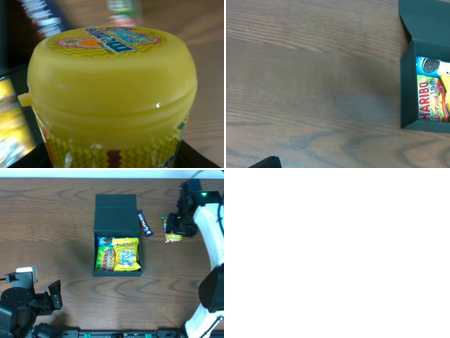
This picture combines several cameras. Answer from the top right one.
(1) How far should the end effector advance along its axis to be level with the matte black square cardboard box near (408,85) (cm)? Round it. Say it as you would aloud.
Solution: thirty centimetres
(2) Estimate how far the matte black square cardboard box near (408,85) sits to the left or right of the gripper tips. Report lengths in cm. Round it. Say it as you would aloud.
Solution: ten centimetres right
